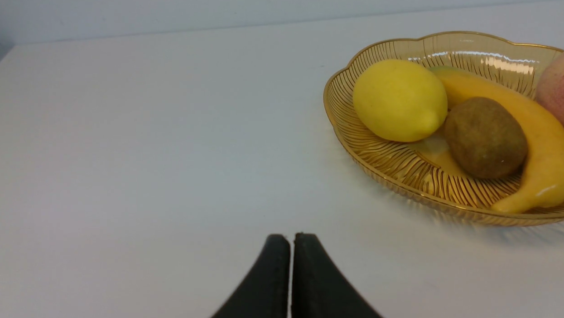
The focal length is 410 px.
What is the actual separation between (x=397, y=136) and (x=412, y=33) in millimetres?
239

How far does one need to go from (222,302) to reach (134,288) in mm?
61

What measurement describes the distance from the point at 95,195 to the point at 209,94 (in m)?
0.164

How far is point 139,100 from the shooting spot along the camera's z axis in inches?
17.52

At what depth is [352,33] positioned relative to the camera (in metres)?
0.533

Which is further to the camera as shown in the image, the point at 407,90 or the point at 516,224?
the point at 407,90

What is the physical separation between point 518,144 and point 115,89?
0.402m

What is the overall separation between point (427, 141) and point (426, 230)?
3.79 inches

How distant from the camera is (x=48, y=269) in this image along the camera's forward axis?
0.287 metres

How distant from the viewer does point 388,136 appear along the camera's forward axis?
0.346 m

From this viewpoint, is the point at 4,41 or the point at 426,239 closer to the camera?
the point at 426,239

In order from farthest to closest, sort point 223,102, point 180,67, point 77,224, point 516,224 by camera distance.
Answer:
point 180,67
point 223,102
point 77,224
point 516,224

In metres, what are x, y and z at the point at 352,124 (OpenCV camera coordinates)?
(0.064, -0.032, 0.373)

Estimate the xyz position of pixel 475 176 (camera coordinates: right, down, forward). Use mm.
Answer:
(151, 13, 321)

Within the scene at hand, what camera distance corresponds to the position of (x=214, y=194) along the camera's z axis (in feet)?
1.085

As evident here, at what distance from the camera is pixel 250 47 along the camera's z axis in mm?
523

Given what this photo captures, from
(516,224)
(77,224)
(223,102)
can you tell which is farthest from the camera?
(223,102)

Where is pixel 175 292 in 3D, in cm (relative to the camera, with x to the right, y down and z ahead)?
(-6.9, 8.7, 26.7)

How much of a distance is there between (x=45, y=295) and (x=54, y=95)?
27.1cm

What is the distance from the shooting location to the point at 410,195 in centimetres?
28.6

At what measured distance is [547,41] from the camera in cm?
48.3

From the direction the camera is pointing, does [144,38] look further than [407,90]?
Yes

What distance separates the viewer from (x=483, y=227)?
290mm
